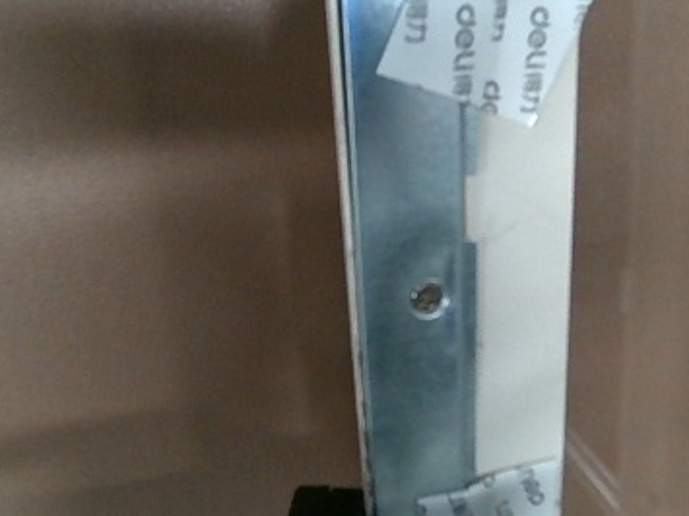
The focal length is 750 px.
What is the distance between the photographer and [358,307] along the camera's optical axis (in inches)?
4.97

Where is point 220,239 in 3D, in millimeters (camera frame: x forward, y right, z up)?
(154, -25, 4)

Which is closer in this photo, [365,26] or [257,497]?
[365,26]

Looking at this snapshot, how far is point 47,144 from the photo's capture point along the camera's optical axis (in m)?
0.142

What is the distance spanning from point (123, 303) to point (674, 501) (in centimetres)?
16.0

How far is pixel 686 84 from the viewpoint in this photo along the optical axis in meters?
0.166

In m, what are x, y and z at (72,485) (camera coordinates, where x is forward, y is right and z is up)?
(0.164, -0.058, -0.049)

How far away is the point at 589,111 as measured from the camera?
163 millimetres

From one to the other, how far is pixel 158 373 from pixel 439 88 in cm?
8.6

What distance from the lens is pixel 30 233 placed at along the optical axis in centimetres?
14.6

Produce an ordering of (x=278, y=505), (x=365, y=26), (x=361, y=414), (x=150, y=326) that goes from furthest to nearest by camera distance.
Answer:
1. (x=278, y=505)
2. (x=150, y=326)
3. (x=361, y=414)
4. (x=365, y=26)

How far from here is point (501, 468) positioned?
14.2 centimetres

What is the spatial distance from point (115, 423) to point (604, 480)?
0.127m

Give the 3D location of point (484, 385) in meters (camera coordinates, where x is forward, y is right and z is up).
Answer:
(0.136, 0.026, -0.023)

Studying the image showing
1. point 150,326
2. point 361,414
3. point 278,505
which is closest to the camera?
point 361,414

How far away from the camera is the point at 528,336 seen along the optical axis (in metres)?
0.135

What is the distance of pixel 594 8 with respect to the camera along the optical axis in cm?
15.6

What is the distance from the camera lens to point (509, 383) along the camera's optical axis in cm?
13.7

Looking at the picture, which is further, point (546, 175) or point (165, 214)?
point (165, 214)

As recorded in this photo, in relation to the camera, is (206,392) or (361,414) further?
(206,392)

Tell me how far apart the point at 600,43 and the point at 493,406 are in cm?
8.2

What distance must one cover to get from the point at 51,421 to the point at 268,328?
0.049 m

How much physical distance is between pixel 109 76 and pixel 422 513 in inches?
3.93
